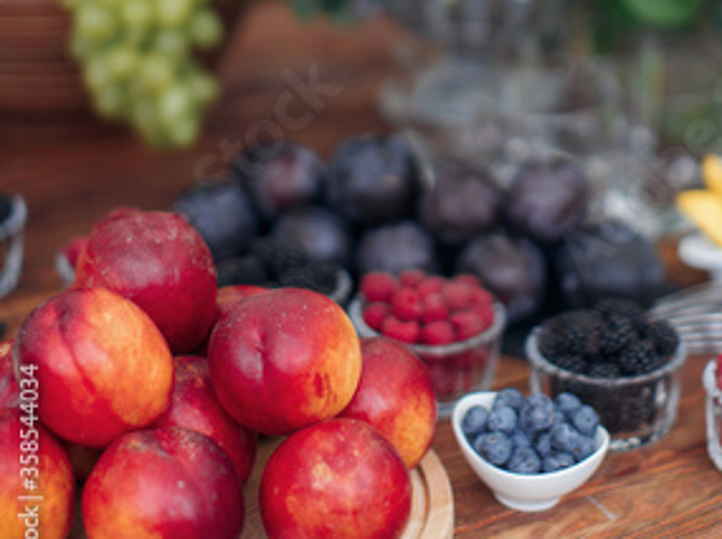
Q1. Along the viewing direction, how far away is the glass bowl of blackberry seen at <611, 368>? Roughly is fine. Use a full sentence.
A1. The z-distance from the camera to the glass bowl of blackberry seen at <611, 368> is 80 cm.

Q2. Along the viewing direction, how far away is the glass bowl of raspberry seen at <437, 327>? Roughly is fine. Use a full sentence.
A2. The z-distance from the camera to the glass bowl of raspberry seen at <437, 327> is 83 cm.

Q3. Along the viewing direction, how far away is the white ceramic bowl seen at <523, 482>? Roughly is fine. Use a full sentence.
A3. The z-distance from the camera to the white ceramic bowl seen at <523, 482> is 76 cm.

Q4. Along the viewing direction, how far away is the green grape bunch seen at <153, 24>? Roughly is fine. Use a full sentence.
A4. The z-distance from the camera to the green grape bunch seen at <153, 24> is 112 cm.

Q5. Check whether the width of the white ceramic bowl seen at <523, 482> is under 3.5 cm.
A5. no

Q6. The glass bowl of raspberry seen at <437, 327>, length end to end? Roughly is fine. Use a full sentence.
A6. The true length of the glass bowl of raspberry seen at <437, 327>, not its pixel size, is 7 cm.

